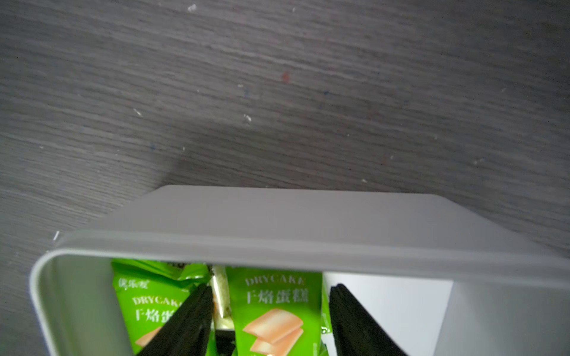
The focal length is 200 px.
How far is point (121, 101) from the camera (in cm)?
10.9
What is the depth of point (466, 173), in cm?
10.1
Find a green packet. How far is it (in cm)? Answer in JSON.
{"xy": [276, 299], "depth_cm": 8.5}
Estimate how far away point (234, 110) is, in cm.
10.4
